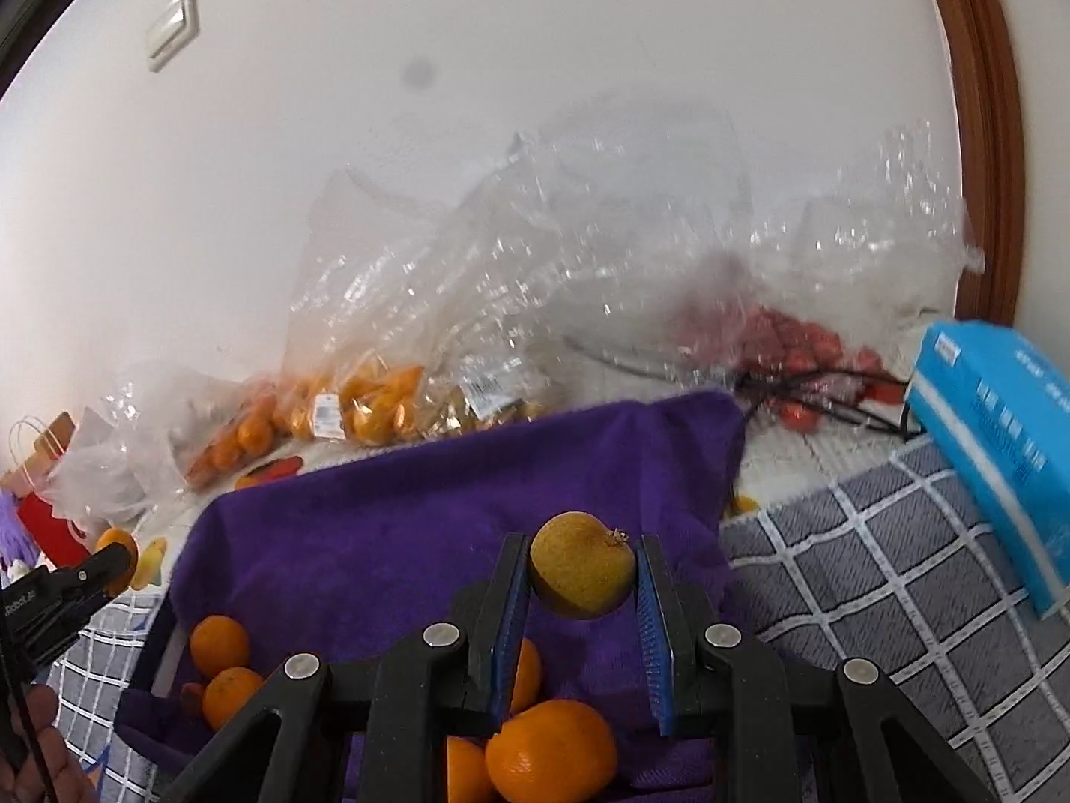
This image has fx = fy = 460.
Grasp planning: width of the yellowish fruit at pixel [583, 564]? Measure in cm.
2.7 centimetres.
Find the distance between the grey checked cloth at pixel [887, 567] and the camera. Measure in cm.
16.7 centimetres.
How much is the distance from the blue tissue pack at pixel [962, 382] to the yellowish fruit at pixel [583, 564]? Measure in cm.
20.7 centimetres.
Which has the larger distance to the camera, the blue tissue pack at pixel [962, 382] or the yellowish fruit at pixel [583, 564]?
The blue tissue pack.
